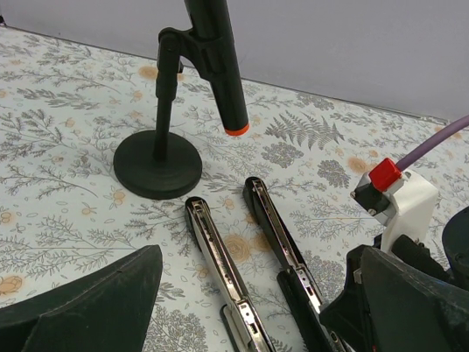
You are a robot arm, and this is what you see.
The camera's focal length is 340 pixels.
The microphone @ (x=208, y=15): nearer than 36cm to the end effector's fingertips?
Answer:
Yes
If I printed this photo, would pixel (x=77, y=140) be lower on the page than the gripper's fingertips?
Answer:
No
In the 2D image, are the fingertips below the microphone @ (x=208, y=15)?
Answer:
Yes
